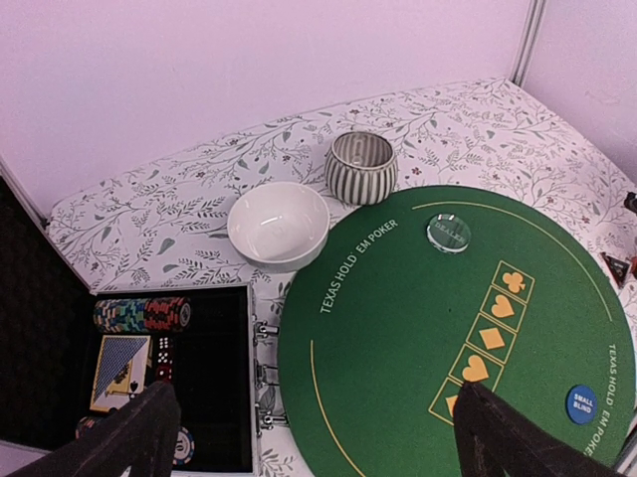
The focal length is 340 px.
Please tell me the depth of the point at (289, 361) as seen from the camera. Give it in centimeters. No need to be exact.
Close to 33 centimeters.
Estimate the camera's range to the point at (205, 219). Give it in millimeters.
Looks like 465 millimeters.
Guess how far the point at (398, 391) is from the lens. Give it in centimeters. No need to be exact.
About 31 centimeters from the camera.
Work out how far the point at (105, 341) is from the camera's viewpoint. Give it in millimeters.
Depth: 323 millimeters.
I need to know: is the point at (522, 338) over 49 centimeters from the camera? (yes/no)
No
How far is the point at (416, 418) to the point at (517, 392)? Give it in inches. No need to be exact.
5 inches
